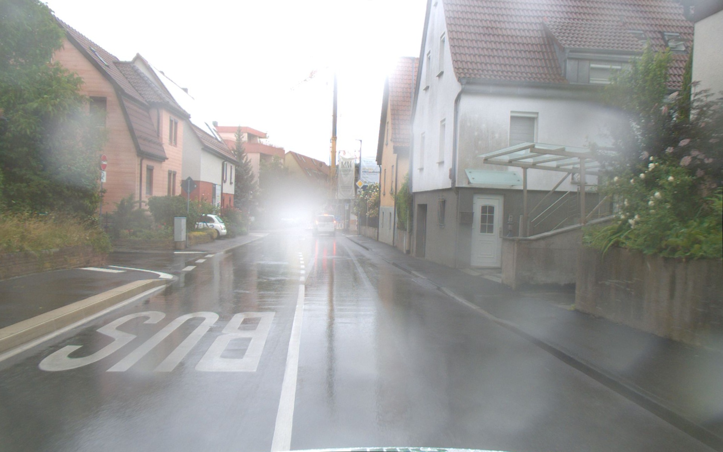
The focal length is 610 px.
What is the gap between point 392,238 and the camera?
33372mm

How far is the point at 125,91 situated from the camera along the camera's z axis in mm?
27729

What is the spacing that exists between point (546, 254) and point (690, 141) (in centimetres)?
489

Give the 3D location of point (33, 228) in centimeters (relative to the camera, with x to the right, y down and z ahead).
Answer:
(-713, 12, 1297)

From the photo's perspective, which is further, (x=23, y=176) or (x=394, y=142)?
(x=394, y=142)

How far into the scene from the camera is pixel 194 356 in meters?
6.63

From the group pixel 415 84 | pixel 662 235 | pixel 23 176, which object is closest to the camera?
pixel 662 235

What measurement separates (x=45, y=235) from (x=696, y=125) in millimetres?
12993

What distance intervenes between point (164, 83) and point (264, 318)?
36.6m

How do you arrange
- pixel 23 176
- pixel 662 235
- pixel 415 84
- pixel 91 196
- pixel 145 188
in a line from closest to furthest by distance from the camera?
pixel 662 235, pixel 23 176, pixel 91 196, pixel 415 84, pixel 145 188

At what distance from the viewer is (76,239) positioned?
15.5 meters

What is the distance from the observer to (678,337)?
23.2ft

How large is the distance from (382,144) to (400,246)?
11.3 meters

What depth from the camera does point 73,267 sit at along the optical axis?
1488 cm

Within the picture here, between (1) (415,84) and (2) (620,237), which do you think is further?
(1) (415,84)

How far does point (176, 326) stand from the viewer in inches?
334

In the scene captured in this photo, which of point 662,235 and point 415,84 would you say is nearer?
point 662,235

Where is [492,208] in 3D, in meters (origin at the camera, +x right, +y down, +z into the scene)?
(3.75, -0.39, 18.19)

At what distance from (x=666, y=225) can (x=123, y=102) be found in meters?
25.5

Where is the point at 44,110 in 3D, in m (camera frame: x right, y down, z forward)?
(-7.83, -2.59, 14.75)

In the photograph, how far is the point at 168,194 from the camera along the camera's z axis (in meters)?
33.5

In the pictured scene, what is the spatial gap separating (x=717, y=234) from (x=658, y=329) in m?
1.50

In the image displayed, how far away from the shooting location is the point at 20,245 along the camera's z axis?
41.0 feet
